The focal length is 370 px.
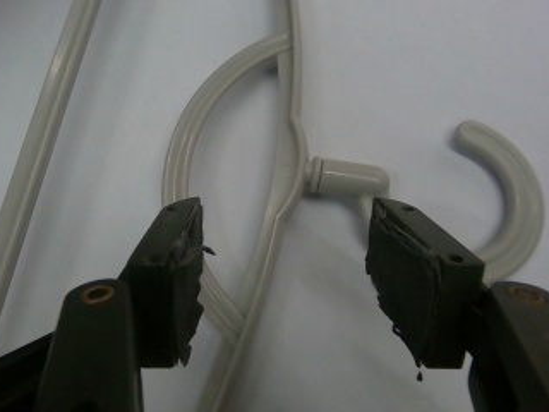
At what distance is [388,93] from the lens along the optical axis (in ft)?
0.506

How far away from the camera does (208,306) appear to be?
133mm

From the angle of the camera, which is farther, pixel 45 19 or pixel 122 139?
pixel 45 19

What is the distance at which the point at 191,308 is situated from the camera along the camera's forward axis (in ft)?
0.268

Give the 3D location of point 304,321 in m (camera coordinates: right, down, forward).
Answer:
(0.010, 0.041, 0.132)

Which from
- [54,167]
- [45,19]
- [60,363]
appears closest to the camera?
[60,363]

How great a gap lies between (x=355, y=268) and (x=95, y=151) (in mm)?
116

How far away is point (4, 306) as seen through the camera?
13.9 cm

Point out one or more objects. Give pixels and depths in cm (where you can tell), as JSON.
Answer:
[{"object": "hook", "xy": [520, 196], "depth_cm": 13.8}, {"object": "hanger", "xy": [287, 163]}]

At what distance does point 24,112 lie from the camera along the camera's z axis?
0.534 feet

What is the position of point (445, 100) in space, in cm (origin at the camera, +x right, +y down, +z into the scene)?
(6.8, -4.2, 15.2)

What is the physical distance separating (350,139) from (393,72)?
1.39 inches

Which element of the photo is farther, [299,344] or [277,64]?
[277,64]

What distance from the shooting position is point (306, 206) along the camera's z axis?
0.469 ft

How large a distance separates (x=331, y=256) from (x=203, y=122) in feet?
0.241

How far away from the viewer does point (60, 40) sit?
0.562ft

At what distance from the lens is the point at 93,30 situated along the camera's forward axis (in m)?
0.172
